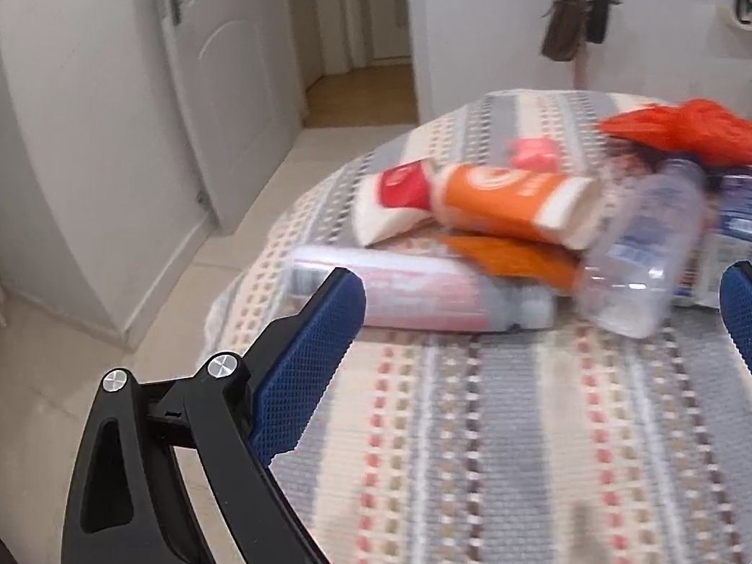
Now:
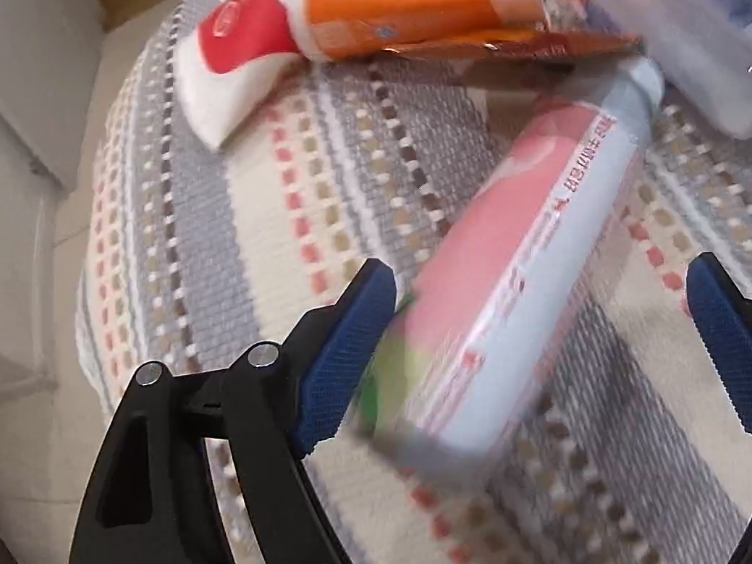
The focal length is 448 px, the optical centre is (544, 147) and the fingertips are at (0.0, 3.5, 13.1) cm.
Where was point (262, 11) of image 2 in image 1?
[418, 182]
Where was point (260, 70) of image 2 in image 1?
[406, 215]
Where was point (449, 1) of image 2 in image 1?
[514, 220]
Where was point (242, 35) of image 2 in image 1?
[402, 190]
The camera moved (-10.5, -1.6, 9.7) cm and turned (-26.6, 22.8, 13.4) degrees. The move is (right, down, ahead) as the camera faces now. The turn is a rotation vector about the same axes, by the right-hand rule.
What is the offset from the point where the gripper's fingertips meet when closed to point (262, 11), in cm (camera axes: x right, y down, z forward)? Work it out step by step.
Match in image 1: (418, 182)
Lens distortion: too large to triangulate
Depth by eye ≈ 18.2 cm
Right of the camera ≈ -14.0 cm
Down from the camera ≈ -6.7 cm
From the fingertips = (right, down, depth) − fingertips = (-14.0, -6.7, 18.2) − (0.0, 3.5, 13.1) = (-14.0, -10.2, 5.1) cm
Between the fingers? no
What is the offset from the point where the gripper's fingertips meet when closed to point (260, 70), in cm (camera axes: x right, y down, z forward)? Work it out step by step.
Match in image 1: (406, 215)
Lens distortion: too large to triangulate
Depth by eye ≈ 18.0 cm
Right of the camera ≈ -13.6 cm
Down from the camera ≈ -3.7 cm
From the fingertips = (right, down, depth) − fingertips = (-13.6, -3.7, 18.0) − (0.0, 3.5, 13.1) = (-13.6, -7.2, 4.9) cm
Between the fingers? no
